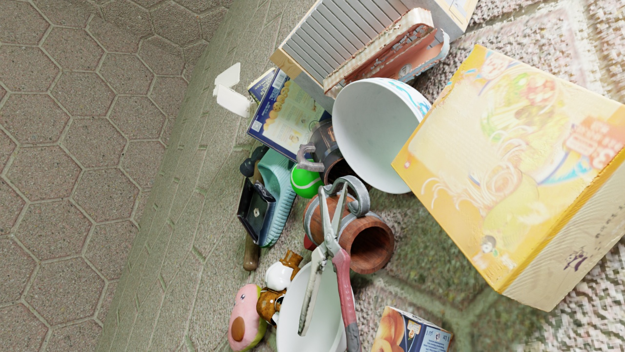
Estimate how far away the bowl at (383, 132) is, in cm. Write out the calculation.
Opposite edges: (380, 77), (381, 191)
Actual span ~ 13.7 cm
Span in pixels = sqrt((381 - 380)**2 + (191 - 77)**2) = 114 px
Focal length ~ 450 px
Depth = focal length * actual span / span in pixels = 450 * 13.7 / 114 = 54.1 cm
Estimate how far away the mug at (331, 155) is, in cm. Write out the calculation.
Opposite edges: (329, 118), (358, 178)
Actual span ~ 9.7 cm
Span in pixels = sqrt((358 - 329)**2 + (178 - 118)**2) = 67 px
Depth = focal length * actual span / span in pixels = 450 * 9.7 / 67 = 65.1 cm
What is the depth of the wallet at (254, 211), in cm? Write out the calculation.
Opposite edges: (246, 178), (262, 246)
Actual span ~ 12.8 cm
Span in pixels = sqrt((262 - 246)**2 + (246 - 178)**2) = 70 px
Depth = focal length * actual span / span in pixels = 450 * 12.8 / 70 = 82.3 cm
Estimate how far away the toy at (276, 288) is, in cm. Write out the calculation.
Opposite edges: (291, 250), (262, 318)
Actual span ~ 11.3 cm
Span in pixels = sqrt((291 - 262)**2 + (318 - 250)**2) = 74 px
Depth = focal length * actual span / span in pixels = 450 * 11.3 / 74 = 68.7 cm
